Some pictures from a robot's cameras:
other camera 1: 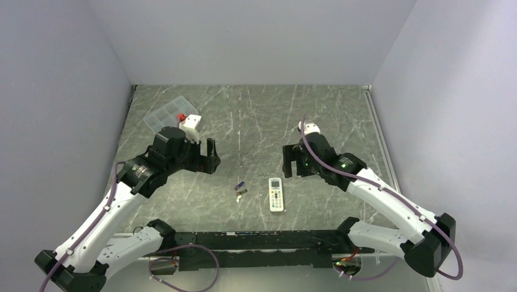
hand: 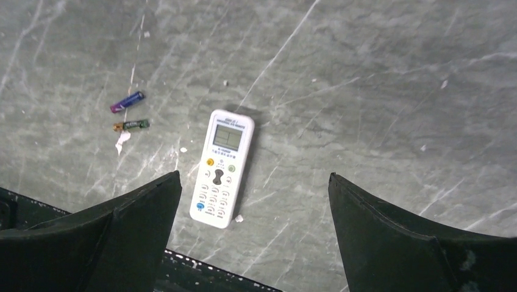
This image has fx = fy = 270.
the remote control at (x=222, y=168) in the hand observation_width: 0.050 m.
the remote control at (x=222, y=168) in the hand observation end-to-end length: 0.130 m.
